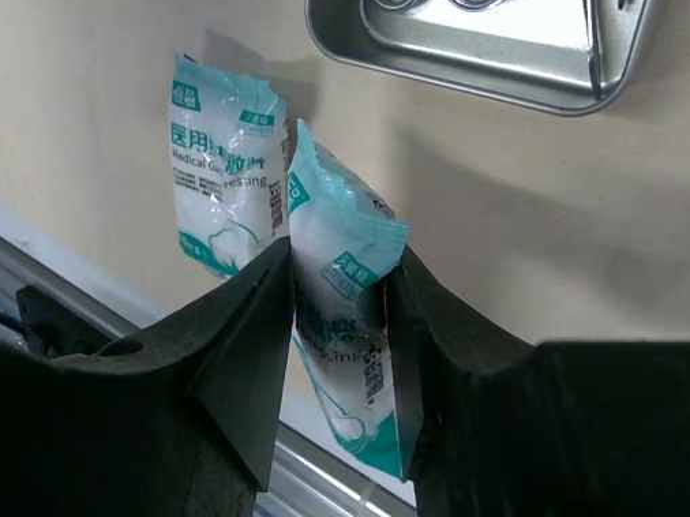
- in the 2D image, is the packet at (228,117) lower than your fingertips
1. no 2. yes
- 1.
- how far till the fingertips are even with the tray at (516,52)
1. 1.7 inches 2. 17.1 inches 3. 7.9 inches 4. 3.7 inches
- 1.
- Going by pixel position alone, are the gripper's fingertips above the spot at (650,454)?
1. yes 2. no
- 1.
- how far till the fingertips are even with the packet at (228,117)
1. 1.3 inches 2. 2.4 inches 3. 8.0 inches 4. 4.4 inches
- 2.
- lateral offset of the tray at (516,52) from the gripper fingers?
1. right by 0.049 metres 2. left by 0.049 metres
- 1.
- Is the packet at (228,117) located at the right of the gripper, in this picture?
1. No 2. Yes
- 1.
